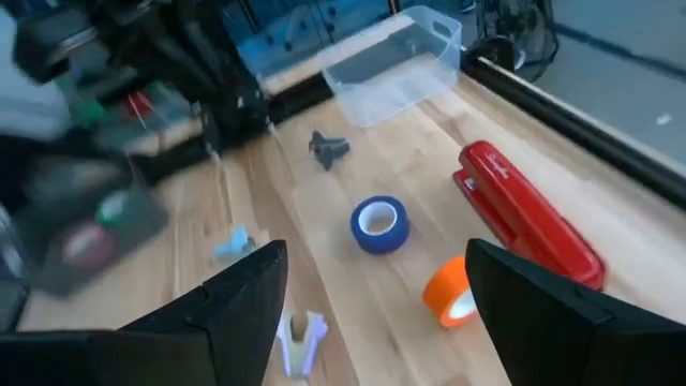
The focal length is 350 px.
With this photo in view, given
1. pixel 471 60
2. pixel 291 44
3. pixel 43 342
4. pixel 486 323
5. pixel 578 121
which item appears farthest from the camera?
pixel 291 44

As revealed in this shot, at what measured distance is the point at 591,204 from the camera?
33.6 cm

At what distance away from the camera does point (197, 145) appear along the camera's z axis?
24.12 inches

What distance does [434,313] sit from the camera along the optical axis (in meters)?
0.28

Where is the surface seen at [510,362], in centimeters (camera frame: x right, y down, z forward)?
(3.9, 4.1, 8.3)

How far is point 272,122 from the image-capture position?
0.60 m

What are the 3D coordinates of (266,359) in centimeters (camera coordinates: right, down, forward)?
(-2.1, 4.2, 8.8)

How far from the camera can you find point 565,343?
65 mm

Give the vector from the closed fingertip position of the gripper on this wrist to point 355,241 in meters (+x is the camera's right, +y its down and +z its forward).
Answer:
(-0.002, 0.035, 0.284)

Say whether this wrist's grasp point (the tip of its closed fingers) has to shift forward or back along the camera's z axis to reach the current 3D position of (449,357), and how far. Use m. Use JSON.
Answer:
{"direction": "forward", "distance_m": 0.178}

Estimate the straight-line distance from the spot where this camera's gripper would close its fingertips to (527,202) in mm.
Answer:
237

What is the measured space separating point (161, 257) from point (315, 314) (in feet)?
0.89

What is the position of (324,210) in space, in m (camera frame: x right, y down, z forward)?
(-0.030, 0.020, 0.440)

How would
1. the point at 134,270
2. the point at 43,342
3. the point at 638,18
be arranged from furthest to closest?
the point at 638,18
the point at 134,270
the point at 43,342

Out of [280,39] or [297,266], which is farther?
[280,39]

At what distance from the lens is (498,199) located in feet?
1.05

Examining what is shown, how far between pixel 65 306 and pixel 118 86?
2.046ft

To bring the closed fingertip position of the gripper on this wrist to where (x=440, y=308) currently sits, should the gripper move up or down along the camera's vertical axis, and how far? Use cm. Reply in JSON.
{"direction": "down", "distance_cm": 7.2}

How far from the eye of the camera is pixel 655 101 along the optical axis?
153.0 cm

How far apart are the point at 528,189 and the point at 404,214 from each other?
12.1cm

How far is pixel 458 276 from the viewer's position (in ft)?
0.87

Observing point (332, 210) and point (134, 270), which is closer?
point (332, 210)

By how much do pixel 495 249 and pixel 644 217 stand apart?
31.6 cm

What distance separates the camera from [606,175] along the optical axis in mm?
351

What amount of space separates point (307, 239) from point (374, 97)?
232 mm

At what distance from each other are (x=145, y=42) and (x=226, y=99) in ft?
0.90

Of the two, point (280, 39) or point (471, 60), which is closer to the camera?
point (471, 60)
